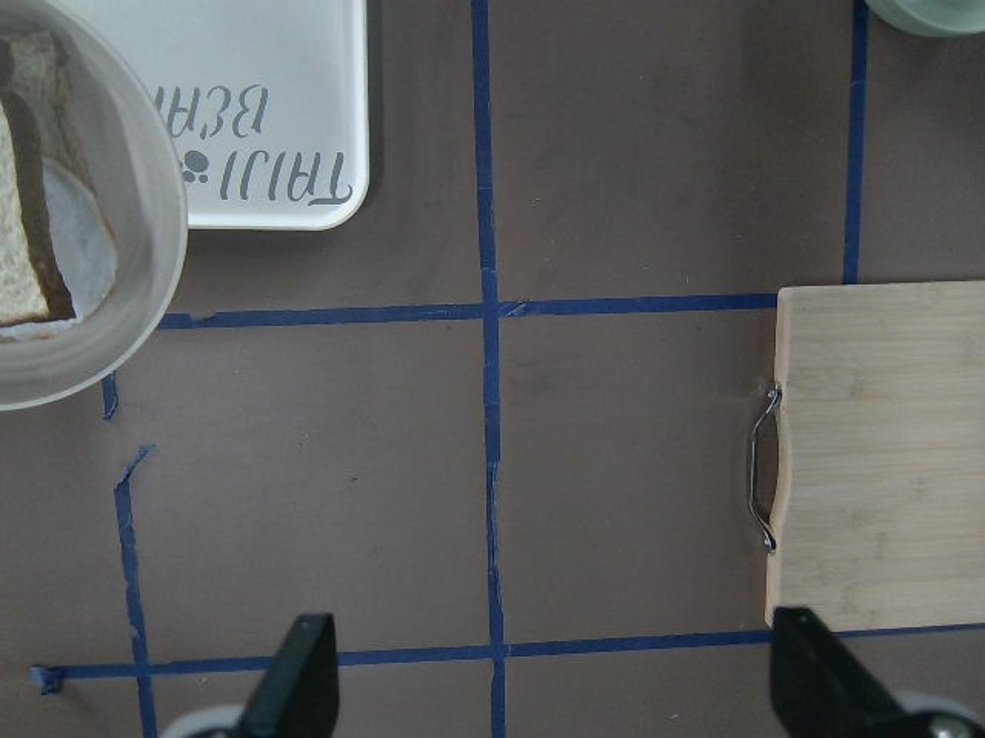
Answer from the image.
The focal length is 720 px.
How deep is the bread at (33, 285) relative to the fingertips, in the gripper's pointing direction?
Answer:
5.3 in
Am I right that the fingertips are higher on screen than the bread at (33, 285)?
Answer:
No
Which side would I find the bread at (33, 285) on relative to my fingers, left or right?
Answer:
Left
